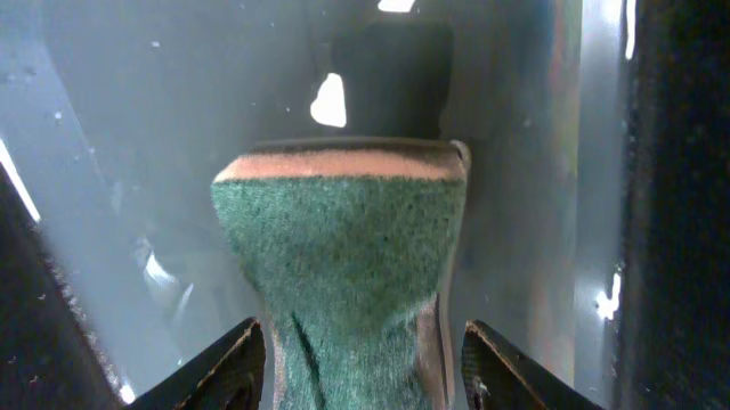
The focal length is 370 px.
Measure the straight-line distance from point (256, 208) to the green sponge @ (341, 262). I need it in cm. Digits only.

2.1

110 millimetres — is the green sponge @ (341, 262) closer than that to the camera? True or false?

True.

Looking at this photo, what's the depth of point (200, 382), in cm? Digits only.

6.2

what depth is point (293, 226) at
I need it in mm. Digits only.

77

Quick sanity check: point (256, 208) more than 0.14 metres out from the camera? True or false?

False.

